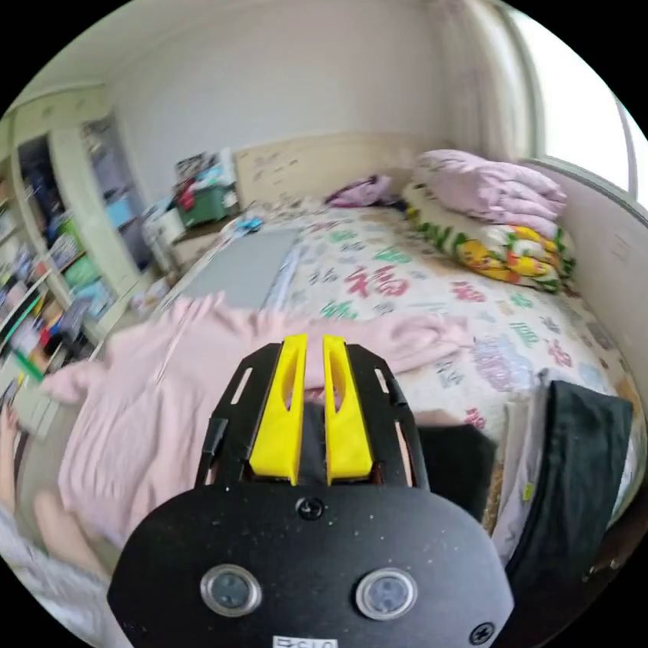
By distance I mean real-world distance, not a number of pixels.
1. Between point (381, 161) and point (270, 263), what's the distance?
~138.2 cm
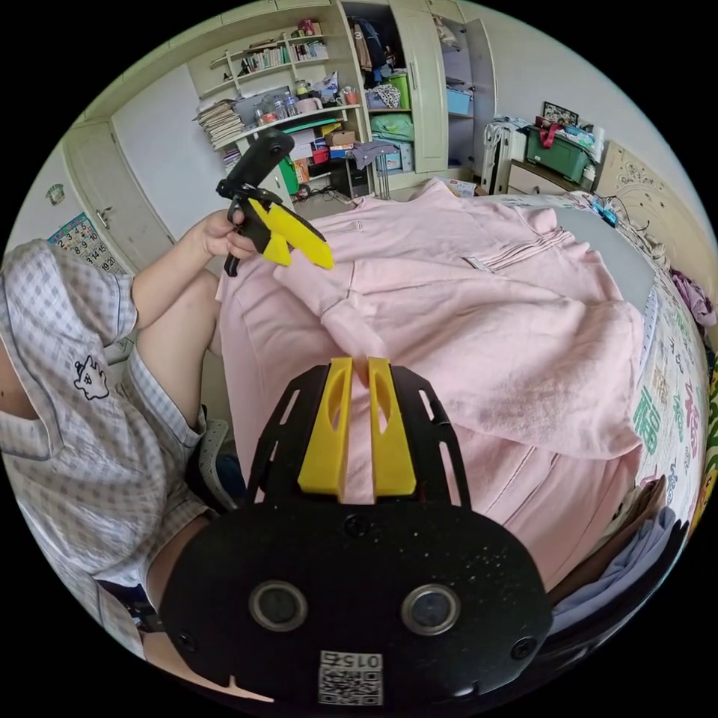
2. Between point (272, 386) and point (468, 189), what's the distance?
~206.3 cm
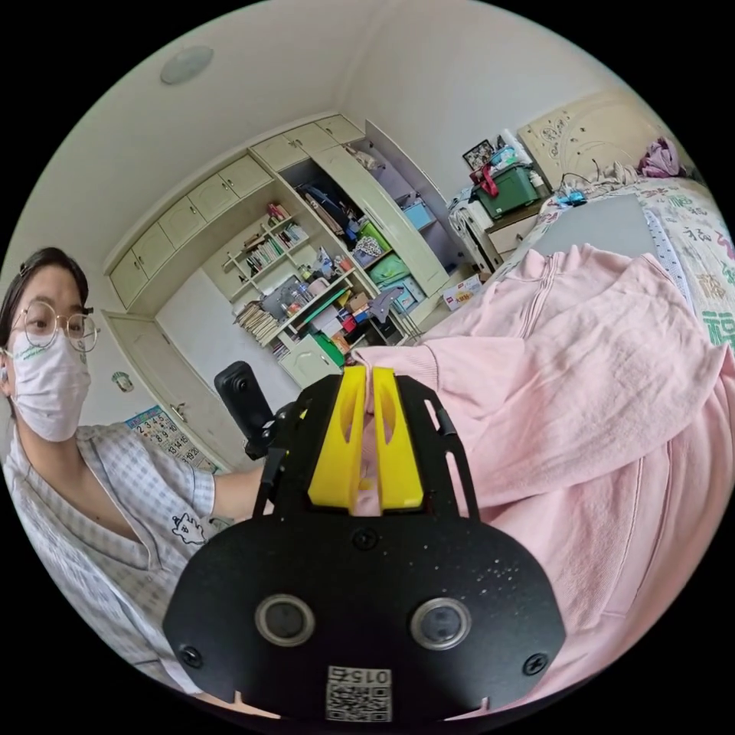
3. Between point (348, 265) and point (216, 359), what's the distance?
~189.1 cm
